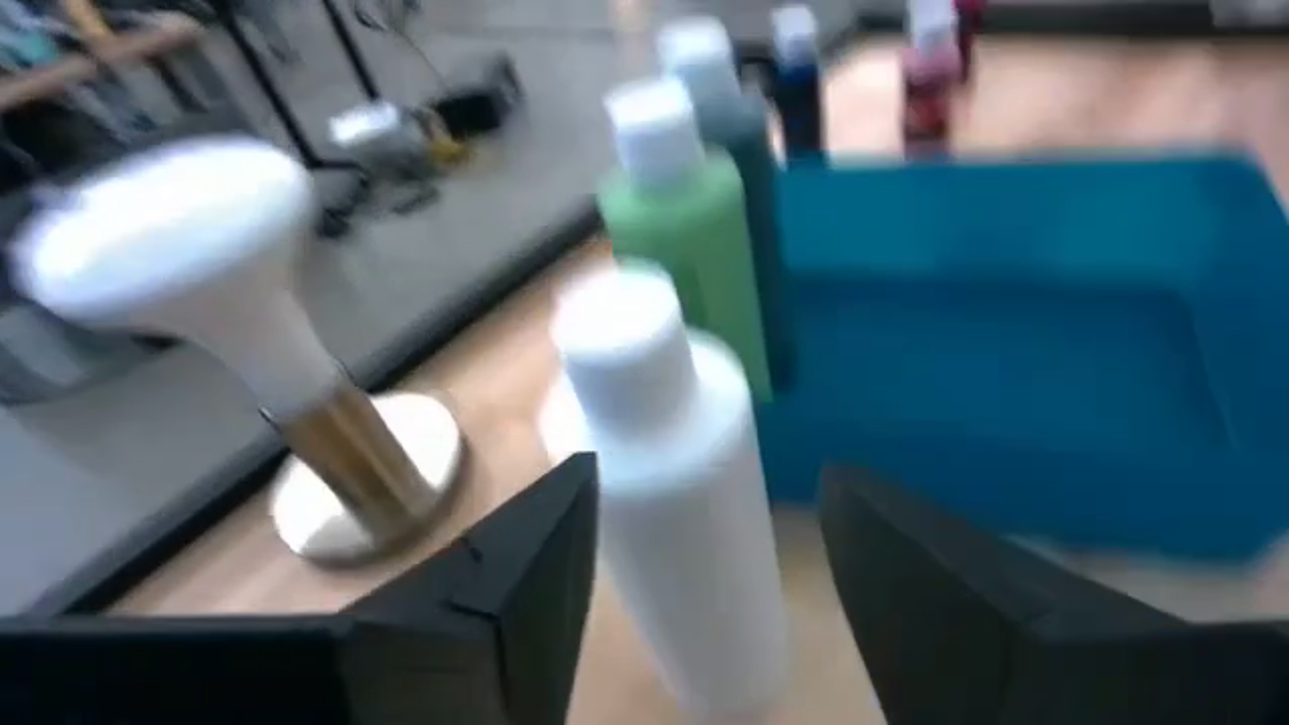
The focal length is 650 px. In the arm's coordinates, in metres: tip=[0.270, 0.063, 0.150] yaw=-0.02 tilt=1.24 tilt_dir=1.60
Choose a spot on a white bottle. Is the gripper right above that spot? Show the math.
White bottle: pixel (675, 472)
Where the gripper would land: below the picture
Gap right in the picture ≈ -0.007 m
Gap up in the picture ≈ 0.019 m
Picture right, in the arm's axes = (cos(yaw), sin(yaw)) = (cos(-0.02), sin(-0.02)) = (1.000, -0.020)
Picture up, in the arm's axes = (-sin(yaw), cos(yaw)) = (0.020, 1.000)
Move = gap right × picture right + gap up × picture up = -0.007 × (1.000, -0.020) + 0.019 × (0.020, 1.000) = (-0.007, 0.019) m
Target = tip + move = (0.270, 0.063) + (-0.007, 0.019) = (0.263, 0.082) m
Distance to move = √((-0.007)² + 0.019²) = 0.02025 m
Lined up (within 0.02 m)? 0.02025 ≥ 0.02, so no
